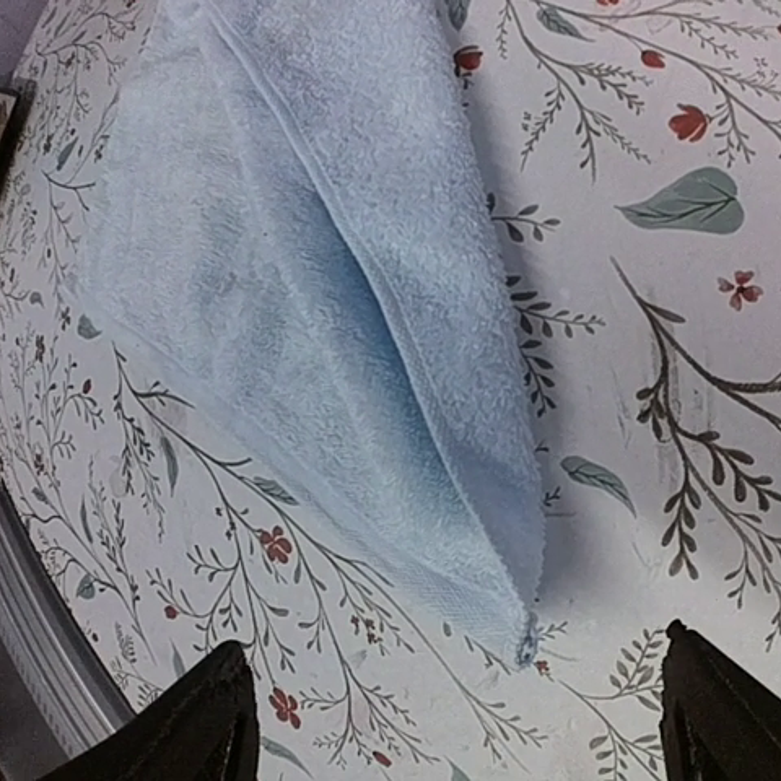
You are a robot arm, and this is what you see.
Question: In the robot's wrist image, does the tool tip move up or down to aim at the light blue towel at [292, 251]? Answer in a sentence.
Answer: It's up.

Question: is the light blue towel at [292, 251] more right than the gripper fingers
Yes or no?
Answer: no

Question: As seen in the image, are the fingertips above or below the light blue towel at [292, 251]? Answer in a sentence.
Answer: The fingertips appear below the light blue towel at [292, 251] in the image.

